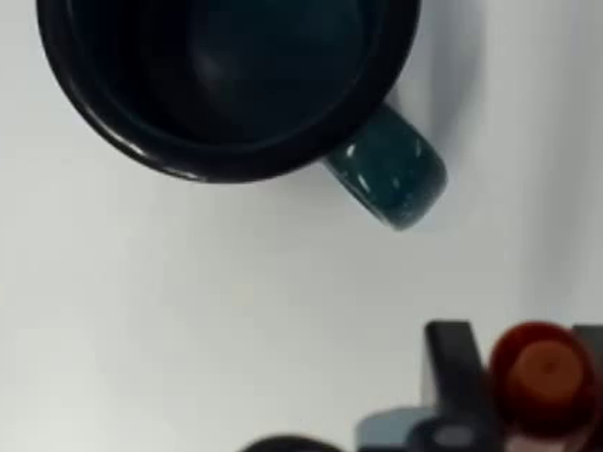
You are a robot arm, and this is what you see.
measured depth of the marker at column 548, row 380 (centimetres): 15.0
lens-to-point column 136, row 277 distance (centimetres): 38.0
distance from camera to point column 546, row 187 (centimetres): 37.6
